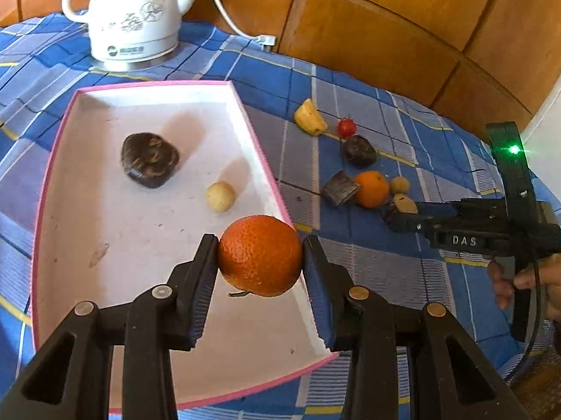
Operator: If this photo were rotated 360 degrees, which side would the pink-edged white tray near (88, 251) be on, left or right?
Robot: left
Operator: If the picture were flipped upside down, would the white electric kettle be above the dark round fruit near (149, 159)?
Robot: no
